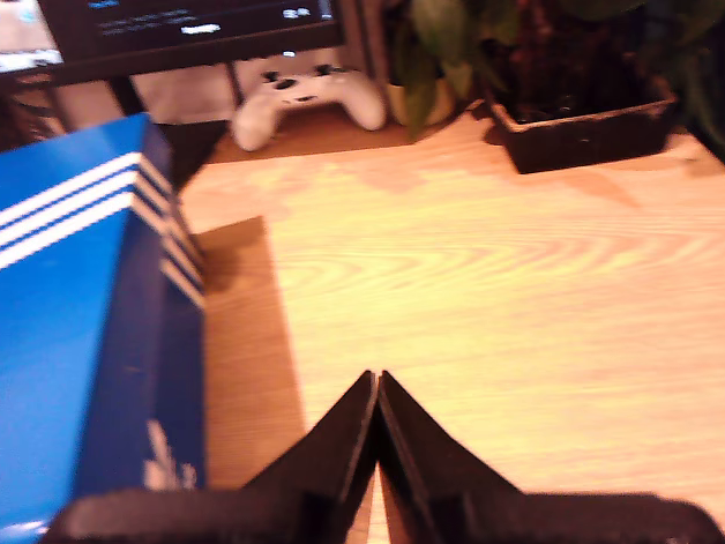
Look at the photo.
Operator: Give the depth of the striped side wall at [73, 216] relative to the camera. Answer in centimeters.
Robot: Roughly 24.9cm
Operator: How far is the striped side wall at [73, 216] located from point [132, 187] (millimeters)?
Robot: Roughly 30mm
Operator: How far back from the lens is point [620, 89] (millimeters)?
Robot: Roughly 446mm
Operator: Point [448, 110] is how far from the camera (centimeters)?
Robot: Roughly 51.8cm
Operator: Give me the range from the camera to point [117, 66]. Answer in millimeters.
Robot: Roughly 445mm
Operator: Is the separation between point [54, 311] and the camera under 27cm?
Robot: Yes
